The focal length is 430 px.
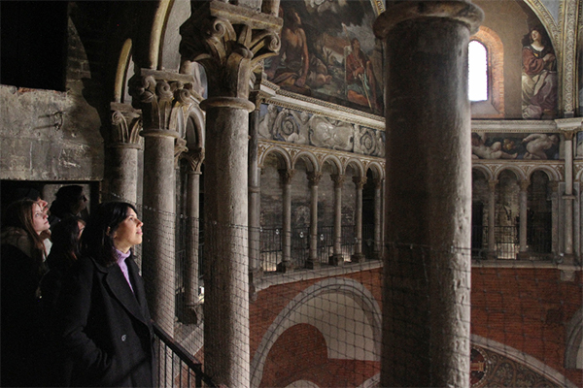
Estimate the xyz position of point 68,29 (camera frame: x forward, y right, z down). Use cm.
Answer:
(647, -338, -250)

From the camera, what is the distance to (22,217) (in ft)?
9.05

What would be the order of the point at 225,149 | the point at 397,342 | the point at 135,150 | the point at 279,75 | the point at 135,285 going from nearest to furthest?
the point at 397,342
the point at 135,285
the point at 225,149
the point at 135,150
the point at 279,75

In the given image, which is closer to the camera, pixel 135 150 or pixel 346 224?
pixel 135 150

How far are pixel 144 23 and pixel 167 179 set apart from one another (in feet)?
6.43

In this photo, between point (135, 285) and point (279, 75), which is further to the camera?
point (279, 75)

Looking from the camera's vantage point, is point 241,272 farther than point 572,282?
No

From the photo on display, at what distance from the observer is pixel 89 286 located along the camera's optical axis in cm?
211

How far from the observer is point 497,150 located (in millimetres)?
15578

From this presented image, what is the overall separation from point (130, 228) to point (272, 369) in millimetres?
9600

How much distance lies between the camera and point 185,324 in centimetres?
764

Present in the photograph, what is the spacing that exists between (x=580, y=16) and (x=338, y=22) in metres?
8.44

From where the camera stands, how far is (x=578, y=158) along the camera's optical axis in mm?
14766

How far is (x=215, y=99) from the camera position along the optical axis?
11.6 feet

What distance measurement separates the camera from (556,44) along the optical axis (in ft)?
49.2

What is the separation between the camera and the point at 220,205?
3.50 metres

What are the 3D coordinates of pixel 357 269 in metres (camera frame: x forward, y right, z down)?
(12.73, 1.96, 2.25)

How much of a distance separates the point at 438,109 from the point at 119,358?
1.99m

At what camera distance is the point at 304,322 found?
11742mm

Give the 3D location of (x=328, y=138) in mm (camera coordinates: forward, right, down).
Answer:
(12695, 1114, -1663)

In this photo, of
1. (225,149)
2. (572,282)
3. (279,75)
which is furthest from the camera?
(572,282)

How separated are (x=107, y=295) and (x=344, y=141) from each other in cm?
1154

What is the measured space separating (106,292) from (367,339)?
1314 centimetres
